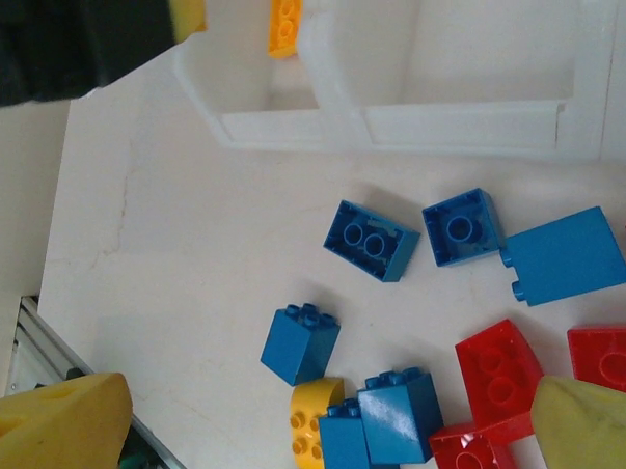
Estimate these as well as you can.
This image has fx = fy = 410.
**If this photo were printed on thin paper and viewed through the back against a light, would the long red lego seen at column 501, row 373 appear to the left or right of the blue brick seen at column 371, row 241?**
Left.

**Turn this picture upside down. Is the blue brick seen at column 371, row 241 then on the right or left of the long red lego seen at column 501, row 373?**
Right.

